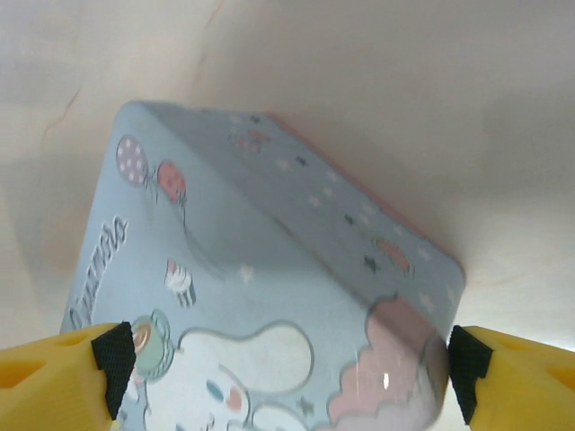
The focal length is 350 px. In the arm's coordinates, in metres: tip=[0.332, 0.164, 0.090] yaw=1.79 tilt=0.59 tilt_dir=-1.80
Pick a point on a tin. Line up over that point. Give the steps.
Tin: pixel (251, 295)
Going straight down, the gripper lands at: (290, 341)
Error right in the image ≈ -0.013 m
Error up in the image ≈ 0.010 m
Image right, in the arm's axes = (cos(yaw), sin(yaw)) = (cos(1.79), sin(1.79)) = (-0.217, 0.976)
Image up, in the arm's axes = (-sin(yaw), cos(yaw)) = (-0.976, -0.217)
Move = error right · image right + error up · image up = -0.013 · (-0.217, 0.976) + 0.010 · (-0.976, -0.217) = (-0.007, -0.015) m
Goal = tip + move = (0.332, 0.164) + (-0.007, -0.015) = (0.325, 0.149) m
Length of the move = √((-0.007)² + (-0.015)²) = 0.017 m
Lined up before the move (within 0.02 m)? 0.017 < 0.02, so yes
